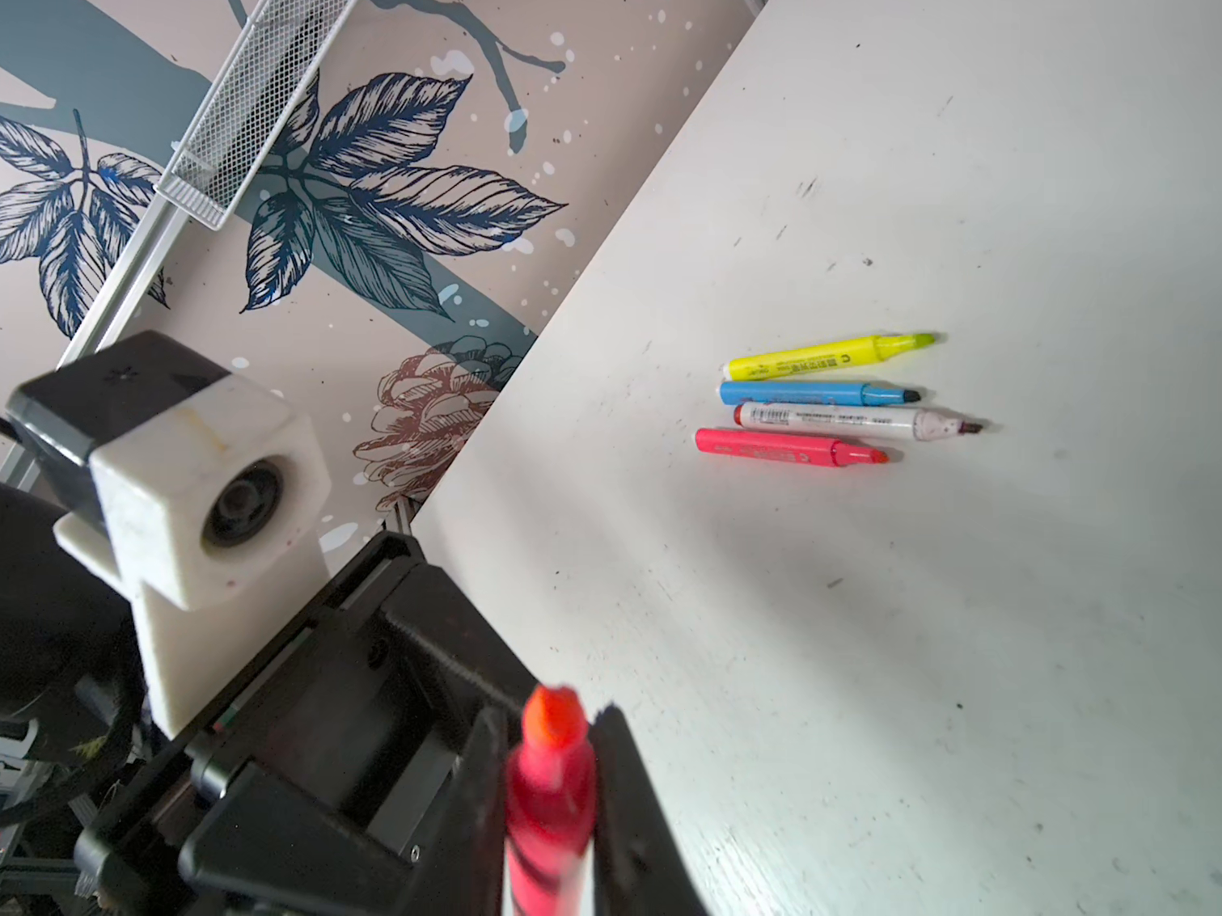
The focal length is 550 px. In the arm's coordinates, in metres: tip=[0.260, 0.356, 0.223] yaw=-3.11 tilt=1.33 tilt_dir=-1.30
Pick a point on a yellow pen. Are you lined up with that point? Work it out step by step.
Yellow pen: at (862, 352)
Spot straight below the gripper: (937, 861)
Offset right in the picture ≈ 0.065 m (measured parallel to the ground, though from here the point appears left of the landing spot)
Offset up in the picture ≈ 0.211 m
Picture right, in the arm's axes = (cos(yaw), sin(yaw)) = (cos(-3.11), sin(-3.11)) = (-1.000, -0.032)
Picture up, in the arm's axes = (-sin(yaw), cos(yaw)) = (0.032, -1.000)
Move = offset right · picture right + offset up · picture up = 0.065 · (-1.000, -0.032) + 0.211 · (0.032, -1.000) = (-0.058, -0.213) m
Target = tip + move = (0.260, 0.356) + (-0.058, -0.213) = (0.202, 0.143) m
Distance to move = √((-0.058)² + (-0.213)²) = 0.221 m
Lined up (within 0.02 m)? 0.221 ≥ 0.02, so no
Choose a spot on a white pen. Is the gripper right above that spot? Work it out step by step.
White pen: at (803, 419)
Spot straight below the gripper: (937, 861)
Offset right in the picture ≈ 0.023 m (measured parallel to the ground, though from here the point appears left of the landing spot)
Offset up in the picture ≈ 0.189 m
Picture right, in the arm's axes = (cos(yaw), sin(yaw)) = (cos(-3.11), sin(-3.11)) = (-1.000, -0.032)
Picture up, in the arm's axes = (-sin(yaw), cos(yaw)) = (0.032, -1.000)
Move = offset right · picture right + offset up · picture up = 0.023 · (-1.000, -0.032) + 0.189 · (0.032, -1.000) = (-0.017, -0.190) m
Target = tip + move = (0.260, 0.356) + (-0.017, -0.190) = (0.243, 0.166) m
Distance to move = √((-0.017)² + (-0.190)²) = 0.191 m
Lined up (within 0.02 m)? 0.191 ≥ 0.02, so no
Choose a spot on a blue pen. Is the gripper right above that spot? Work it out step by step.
Blue pen: at (738, 392)
Spot straight below the gripper: (937, 861)
Offset right in the picture ≈ -0.008 m
Offset up in the picture ≈ 0.232 m
Picture right, in the arm's axes = (cos(yaw), sin(yaw)) = (cos(-3.11), sin(-3.11)) = (-1.000, -0.032)
Picture up, in the arm's axes = (-sin(yaw), cos(yaw)) = (0.032, -1.000)
Move = offset right · picture right + offset up · picture up = -0.008 · (-1.000, -0.032) + 0.232 · (0.032, -1.000) = (0.015, -0.232) m
Target = tip + move = (0.260, 0.356) + (0.015, -0.232) = (0.275, 0.124) m
Distance to move = √(0.015² + (-0.232)²) = 0.232 m
Lined up (within 0.02 m)? 0.232 ≥ 0.02, so no
